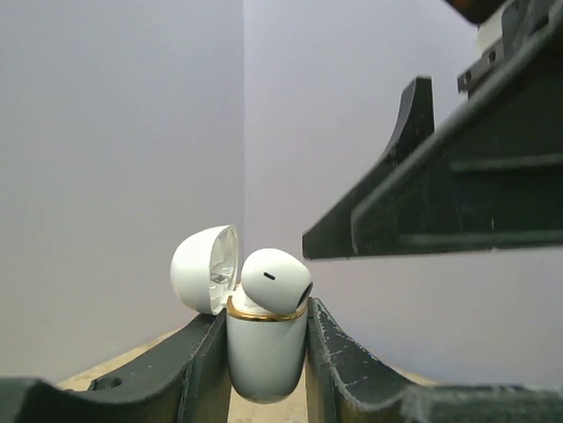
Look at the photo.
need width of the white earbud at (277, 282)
Approximately 0.018 meters.

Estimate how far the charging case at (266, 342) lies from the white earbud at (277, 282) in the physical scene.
Approximately 0.017 meters.

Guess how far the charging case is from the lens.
Approximately 0.104 meters.

